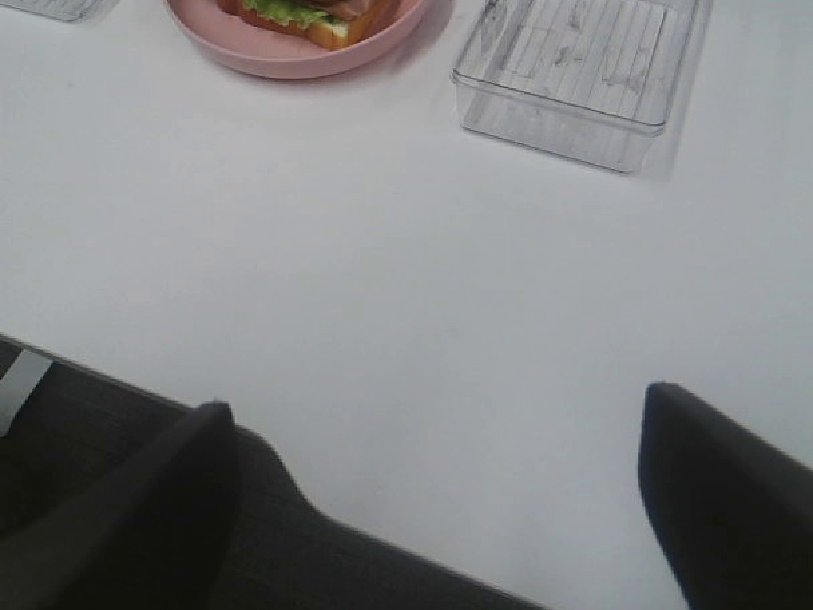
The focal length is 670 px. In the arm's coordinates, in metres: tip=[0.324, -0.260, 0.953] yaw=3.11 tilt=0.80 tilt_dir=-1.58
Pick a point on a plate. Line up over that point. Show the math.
Plate: at (238, 46)
Going straight down, the gripper lands at: (426, 526)
Gap right in the image ≈ -0.134 m
Gap up in the image ≈ 0.327 m
Image right, in the arm's axes = (cos(yaw), sin(yaw)) = (cos(3.11), sin(3.11)) = (-1.000, 0.032)
Image up, in the arm's axes = (-sin(yaw), cos(yaw)) = (-0.032, -1.000)
Move = gap right × image right + gap up × image up = -0.134 × (-1.000, 0.032) + 0.327 × (-0.032, -1.000) = (0.124, -0.331) m
New position = tip + move = (0.324, -0.260) + (0.124, -0.331) = (0.448, -0.591) m
Length of the move = √(0.124² + (-0.331)²) = 0.353 m
Lined up before moving (within 0.02 m)? 0.353 ≥ 0.02, so no
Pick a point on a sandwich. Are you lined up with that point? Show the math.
Sandwich: at (322, 6)
Going straight down, the gripper lands at: (426, 526)
Gap right in the image ≈ -0.071 m
Gap up in the image ≈ 0.339 m
Image right, in the arm's axes = (cos(yaw), sin(yaw)) = (cos(3.11), sin(3.11)) = (-1.000, 0.032)
Image up, in the arm's axes = (-sin(yaw), cos(yaw)) = (-0.032, -1.000)
Move = gap right × image right + gap up × image up = -0.071 × (-1.000, 0.032) + 0.339 × (-0.032, -1.000) = (0.060, -0.341) m
New position = tip + move = (0.324, -0.260) + (0.060, -0.341) = (0.384, -0.601) m
Length of the move = √(0.060² + (-0.341)²) = 0.346 m
Lined up (within 0.02 m)? 0.346 ≥ 0.02, so no
